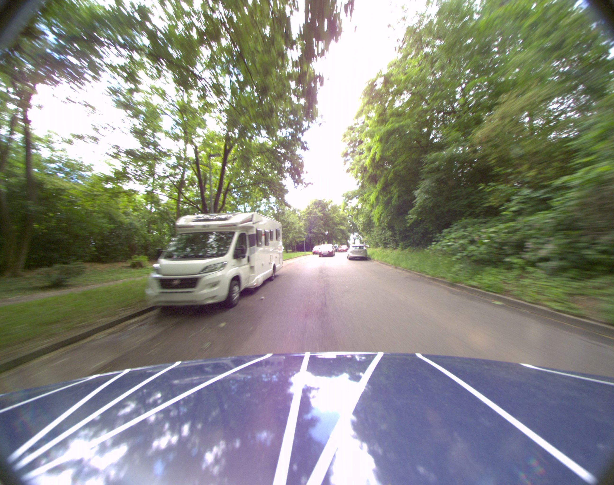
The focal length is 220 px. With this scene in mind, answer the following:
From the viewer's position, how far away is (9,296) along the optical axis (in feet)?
28.0

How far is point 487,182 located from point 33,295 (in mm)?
20225

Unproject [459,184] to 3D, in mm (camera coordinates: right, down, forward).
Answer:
(8098, -3242, 11563)

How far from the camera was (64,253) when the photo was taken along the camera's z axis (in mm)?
13126

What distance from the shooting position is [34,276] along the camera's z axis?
443 inches

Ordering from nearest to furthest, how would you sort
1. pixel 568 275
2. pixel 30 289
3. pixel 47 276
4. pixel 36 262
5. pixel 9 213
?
1. pixel 568 275
2. pixel 30 289
3. pixel 9 213
4. pixel 47 276
5. pixel 36 262

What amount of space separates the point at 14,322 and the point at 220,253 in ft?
14.6

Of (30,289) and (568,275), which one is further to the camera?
(30,289)

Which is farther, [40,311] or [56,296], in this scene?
[56,296]

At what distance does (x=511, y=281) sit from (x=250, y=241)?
24.4 feet

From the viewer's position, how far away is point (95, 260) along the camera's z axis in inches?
622

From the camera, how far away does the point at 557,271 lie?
4.89 metres

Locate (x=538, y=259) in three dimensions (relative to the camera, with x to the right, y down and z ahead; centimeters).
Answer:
(566, 35, 530)

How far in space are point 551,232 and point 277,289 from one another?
813 centimetres

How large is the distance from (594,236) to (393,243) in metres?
16.5

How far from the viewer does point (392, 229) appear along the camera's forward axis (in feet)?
60.3

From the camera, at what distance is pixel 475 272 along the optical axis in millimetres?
6988

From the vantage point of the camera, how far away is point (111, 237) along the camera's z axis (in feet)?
51.0

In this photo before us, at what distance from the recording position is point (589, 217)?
454 cm

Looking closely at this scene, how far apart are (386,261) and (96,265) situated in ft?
65.5

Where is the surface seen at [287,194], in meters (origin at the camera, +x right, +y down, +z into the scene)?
(-1.43, -3.46, 14.75)

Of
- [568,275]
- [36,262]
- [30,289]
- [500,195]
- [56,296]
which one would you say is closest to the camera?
[568,275]

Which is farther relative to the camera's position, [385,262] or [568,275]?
[385,262]
